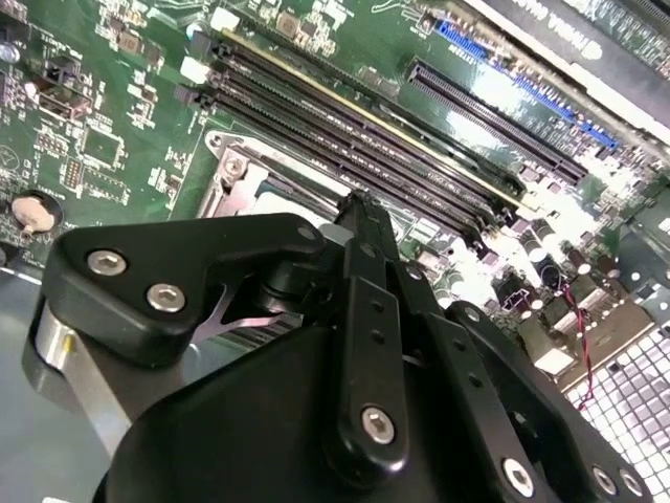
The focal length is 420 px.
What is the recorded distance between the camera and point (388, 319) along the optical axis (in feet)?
0.303

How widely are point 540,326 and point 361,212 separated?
5.42 inches

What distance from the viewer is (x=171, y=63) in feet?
0.555

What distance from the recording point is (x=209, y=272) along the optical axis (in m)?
0.089

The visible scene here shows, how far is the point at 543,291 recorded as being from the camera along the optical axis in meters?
0.223

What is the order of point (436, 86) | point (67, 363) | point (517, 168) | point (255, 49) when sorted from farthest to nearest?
point (517, 168) > point (436, 86) > point (255, 49) > point (67, 363)

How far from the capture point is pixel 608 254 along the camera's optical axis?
0.692 ft

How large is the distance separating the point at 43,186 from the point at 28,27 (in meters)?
0.072

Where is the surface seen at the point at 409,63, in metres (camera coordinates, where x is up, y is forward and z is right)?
(0.074, 0.165, 0.030)

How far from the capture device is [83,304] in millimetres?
69

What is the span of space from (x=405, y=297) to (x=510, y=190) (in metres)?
0.092

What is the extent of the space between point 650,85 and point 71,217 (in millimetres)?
242

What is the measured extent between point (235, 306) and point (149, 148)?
118 millimetres

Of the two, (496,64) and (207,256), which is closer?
(207,256)

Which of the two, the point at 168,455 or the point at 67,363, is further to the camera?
the point at 67,363

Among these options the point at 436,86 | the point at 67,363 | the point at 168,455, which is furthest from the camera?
the point at 436,86

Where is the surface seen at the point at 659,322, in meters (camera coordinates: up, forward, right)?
(-0.034, 0.188, 0.149)

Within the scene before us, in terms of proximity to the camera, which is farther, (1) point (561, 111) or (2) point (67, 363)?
(1) point (561, 111)

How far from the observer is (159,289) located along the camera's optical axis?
0.244ft

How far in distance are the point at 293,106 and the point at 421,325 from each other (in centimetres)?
11.2

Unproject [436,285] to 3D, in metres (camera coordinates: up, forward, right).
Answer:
(-0.020, 0.226, 0.056)

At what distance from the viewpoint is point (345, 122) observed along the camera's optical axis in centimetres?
17.6

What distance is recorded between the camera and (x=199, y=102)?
16.4 centimetres
